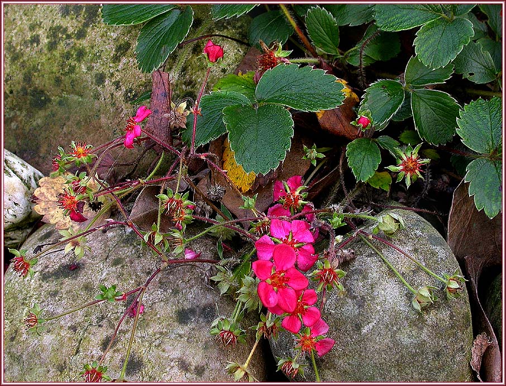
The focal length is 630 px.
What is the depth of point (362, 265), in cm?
30.6
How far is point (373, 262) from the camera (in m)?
0.306
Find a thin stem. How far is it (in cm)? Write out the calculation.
Position in the image: (388, 264)
Opposite edges: (359, 233), (416, 293)
Size in pixels = √((416 − 359)² + (293 − 233)²) = 83 px
Real size ≈ 3.8 cm
Distance from the camera = focal length × real size ÷ size in pixels = 630 × 3.8 ÷ 83 = 28.8 cm
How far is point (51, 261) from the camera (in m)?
0.350
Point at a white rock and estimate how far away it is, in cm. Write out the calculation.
Position in the image: (18, 199)
Opposite edges: (17, 247), (18, 157)
Size in pixels = √((18 − 17)² + (247 − 157)²) = 90 px
Real size ≈ 5.6 cm
Distance from the camera = focal length × real size ÷ size in pixels = 630 × 5.6 ÷ 90 = 39.2 cm
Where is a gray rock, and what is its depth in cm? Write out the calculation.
Position in the image: (95, 325)
Opposite edges: (5, 303), (253, 334)
Size in pixels = √((253 − 5)² + (334 − 303)²) = 250 px
Real size ≈ 12.9 cm
Distance from the camera = focal length × real size ÷ size in pixels = 630 × 12.9 ÷ 250 = 32.5 cm
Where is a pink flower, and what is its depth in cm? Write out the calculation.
Position in the image: (279, 279)
Opposite edges: (277, 245), (283, 310)
Size in pixels = √((283 − 277)² + (310 − 245)²) = 65 px
Real size ≈ 2.8 cm
Distance from the camera = focal length × real size ÷ size in pixels = 630 × 2.8 ÷ 65 = 27.1 cm
